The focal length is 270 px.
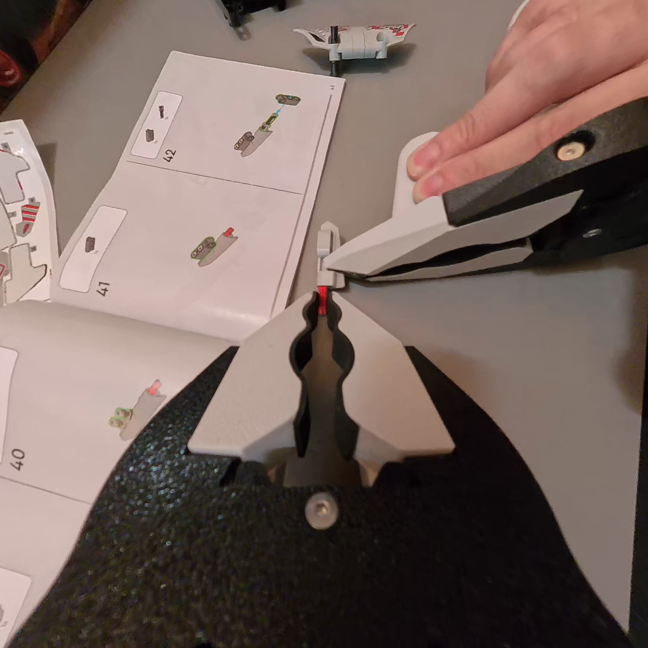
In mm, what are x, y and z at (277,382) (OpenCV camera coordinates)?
(-14, 18, 82)

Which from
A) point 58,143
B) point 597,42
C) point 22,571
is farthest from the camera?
point 58,143

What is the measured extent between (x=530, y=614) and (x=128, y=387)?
5.55 inches

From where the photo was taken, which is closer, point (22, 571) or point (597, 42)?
point (597, 42)

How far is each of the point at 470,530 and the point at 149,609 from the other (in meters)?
0.052

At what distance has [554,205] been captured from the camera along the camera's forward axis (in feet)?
0.310

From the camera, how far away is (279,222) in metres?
0.164

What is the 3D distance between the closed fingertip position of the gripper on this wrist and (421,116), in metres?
0.148

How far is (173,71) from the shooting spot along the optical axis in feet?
0.629

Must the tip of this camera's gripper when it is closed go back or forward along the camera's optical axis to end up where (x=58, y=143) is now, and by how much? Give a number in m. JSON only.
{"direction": "forward", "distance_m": 0.024}

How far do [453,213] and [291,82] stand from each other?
0.172 meters

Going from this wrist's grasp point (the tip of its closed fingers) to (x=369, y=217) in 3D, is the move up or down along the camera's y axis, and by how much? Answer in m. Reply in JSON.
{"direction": "up", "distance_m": 0.051}

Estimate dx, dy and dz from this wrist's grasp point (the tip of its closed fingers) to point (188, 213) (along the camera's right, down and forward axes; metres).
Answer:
(-0.082, -0.052, 0.011)

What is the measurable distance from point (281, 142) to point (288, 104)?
3.2 cm

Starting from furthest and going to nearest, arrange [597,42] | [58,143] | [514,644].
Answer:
1. [58,143]
2. [597,42]
3. [514,644]

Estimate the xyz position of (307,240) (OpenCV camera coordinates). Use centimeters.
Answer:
(-1.0, -5.0, 16.4)

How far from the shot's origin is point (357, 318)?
11.2 cm

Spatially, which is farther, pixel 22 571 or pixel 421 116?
pixel 421 116

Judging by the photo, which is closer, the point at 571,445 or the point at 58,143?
the point at 571,445

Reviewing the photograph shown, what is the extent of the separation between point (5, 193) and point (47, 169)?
2.7 centimetres

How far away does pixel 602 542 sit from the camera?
0.417 ft

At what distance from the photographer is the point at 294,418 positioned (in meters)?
0.071

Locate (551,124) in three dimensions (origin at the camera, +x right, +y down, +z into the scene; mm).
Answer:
(77, -67, 92)

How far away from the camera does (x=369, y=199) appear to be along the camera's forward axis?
0.170 meters

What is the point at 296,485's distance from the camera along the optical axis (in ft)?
0.430

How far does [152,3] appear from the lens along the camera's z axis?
208 millimetres

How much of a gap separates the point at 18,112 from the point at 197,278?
180mm
